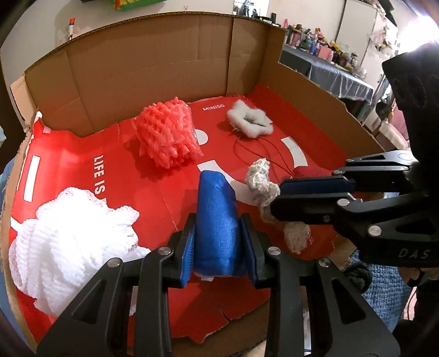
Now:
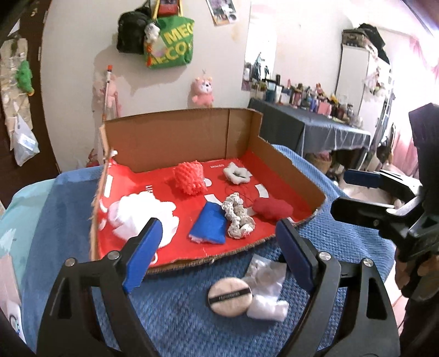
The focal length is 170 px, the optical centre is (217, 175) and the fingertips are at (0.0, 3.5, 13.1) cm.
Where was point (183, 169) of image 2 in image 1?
[150, 116]
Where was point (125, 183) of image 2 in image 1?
[61, 162]
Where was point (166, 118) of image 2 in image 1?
[124, 35]
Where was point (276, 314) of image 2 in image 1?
out of view
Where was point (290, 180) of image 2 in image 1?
[335, 130]
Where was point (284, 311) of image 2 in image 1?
out of view
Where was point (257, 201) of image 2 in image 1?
[299, 172]
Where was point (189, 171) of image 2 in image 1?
[161, 121]
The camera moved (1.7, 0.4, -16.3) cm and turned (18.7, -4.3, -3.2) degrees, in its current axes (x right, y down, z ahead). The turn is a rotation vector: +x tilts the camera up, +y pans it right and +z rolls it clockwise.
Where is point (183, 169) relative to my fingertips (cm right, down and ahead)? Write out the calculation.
Match in image 1: (150, 116)
Lens distortion: too large to triangulate
Depth: about 31.3 cm
Right of the camera: about -6.5 cm
Down from the camera: about -1.2 cm
Offset = (right, down, depth) - fingertips = (-6.5, -1.2, 31.3) - (0.0, 3.5, 13.1) = (-6.5, -4.7, 18.2) cm
Between the fingers? no
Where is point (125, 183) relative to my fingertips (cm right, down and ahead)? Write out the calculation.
Match in image 1: (61, 162)
Lens distortion: too large to triangulate
Depth: about 30.5 cm
Right of the camera: about -18.5 cm
Down from the camera: about 1.7 cm
Offset = (right, down, depth) - fingertips = (-18.5, 1.7, 30.5) - (0.0, 3.5, 13.1) = (-18.5, -1.8, 17.4) cm
Between the fingers? no
